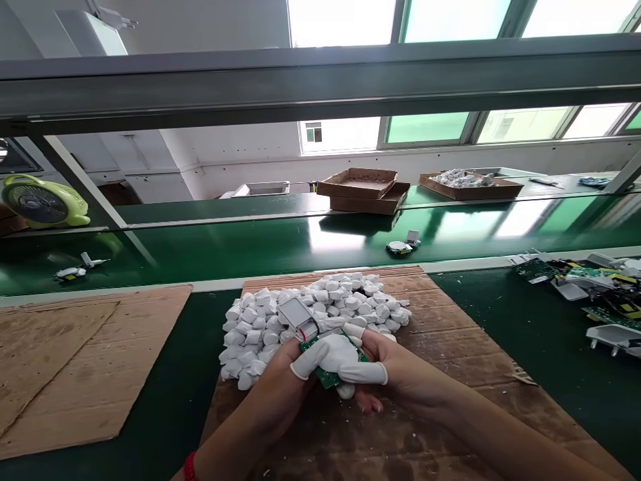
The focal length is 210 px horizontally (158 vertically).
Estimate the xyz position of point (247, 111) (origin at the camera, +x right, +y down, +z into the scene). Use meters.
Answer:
(-0.167, -0.391, 0.464)

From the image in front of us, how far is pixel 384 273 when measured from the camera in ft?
1.488

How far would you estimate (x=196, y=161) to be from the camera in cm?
185.5

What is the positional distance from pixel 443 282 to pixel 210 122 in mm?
711

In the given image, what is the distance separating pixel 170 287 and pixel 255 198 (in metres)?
0.766

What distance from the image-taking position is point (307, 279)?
1.471ft

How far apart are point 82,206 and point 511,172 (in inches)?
96.23

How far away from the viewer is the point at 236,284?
17.37 inches

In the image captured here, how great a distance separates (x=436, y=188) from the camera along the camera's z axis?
1.042 m

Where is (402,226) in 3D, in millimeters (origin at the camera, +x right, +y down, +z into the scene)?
(1093, -244, 2864)

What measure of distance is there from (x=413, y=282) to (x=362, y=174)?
87.3 centimetres

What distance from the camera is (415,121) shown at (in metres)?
2.012

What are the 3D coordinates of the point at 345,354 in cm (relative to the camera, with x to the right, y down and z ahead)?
(2.4, 14.5, 20.3)

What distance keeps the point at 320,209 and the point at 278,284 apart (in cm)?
64.7

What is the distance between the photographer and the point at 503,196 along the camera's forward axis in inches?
35.53

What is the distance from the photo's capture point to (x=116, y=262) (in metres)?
0.951

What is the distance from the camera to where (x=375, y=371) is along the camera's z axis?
18.1cm

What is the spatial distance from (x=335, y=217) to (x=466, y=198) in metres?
0.566
